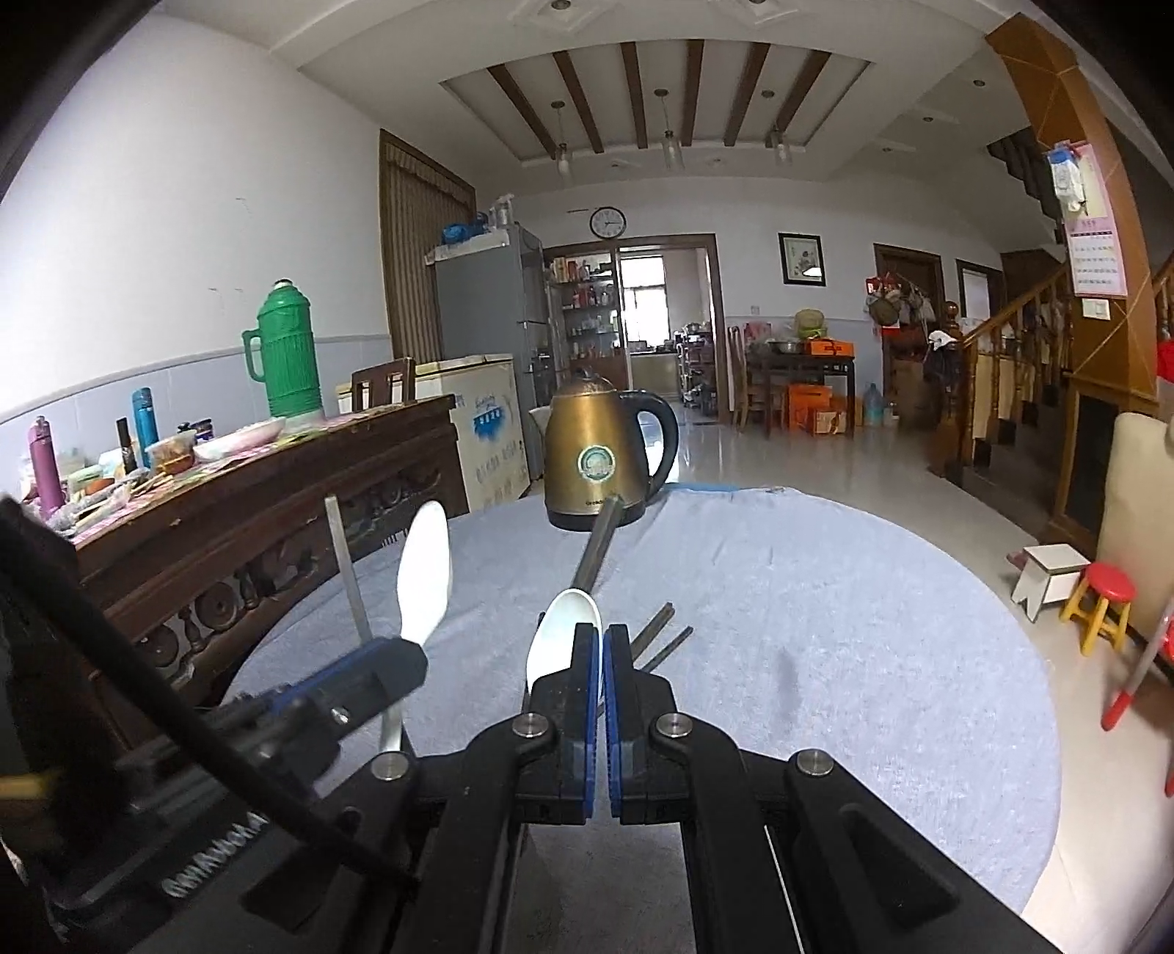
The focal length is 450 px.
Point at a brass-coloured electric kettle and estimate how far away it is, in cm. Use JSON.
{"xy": [596, 459], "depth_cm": 62.6}
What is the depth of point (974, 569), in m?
1.384
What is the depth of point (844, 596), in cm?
41.9
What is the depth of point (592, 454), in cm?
62.6
